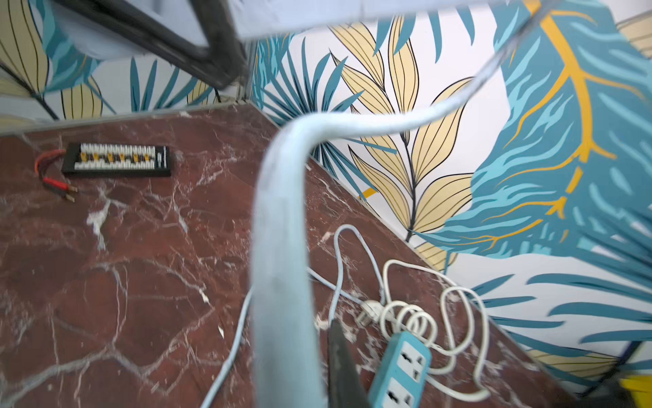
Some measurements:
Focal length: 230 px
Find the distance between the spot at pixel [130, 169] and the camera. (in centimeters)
39.9 cm

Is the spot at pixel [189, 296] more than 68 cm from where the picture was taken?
no

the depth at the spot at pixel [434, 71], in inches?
17.4 in

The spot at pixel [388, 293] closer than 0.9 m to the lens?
yes

